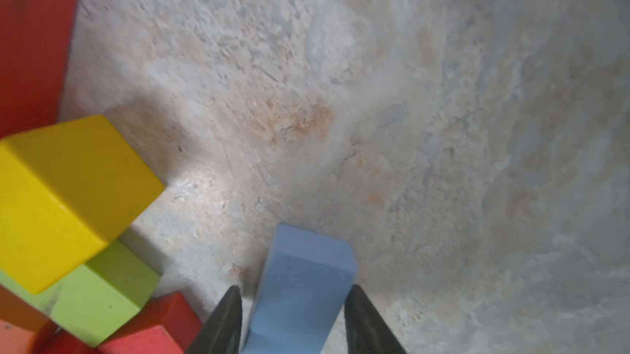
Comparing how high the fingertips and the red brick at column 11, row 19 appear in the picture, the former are lower.
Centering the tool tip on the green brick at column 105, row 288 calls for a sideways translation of 0.066 m left.
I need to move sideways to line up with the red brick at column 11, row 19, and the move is 0.067 m left.
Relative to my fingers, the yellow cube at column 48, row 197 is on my left.
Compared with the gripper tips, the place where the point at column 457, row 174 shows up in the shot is higher.
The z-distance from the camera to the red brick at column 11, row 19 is 0.058 m.
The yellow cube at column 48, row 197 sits 0.059 m from the camera.
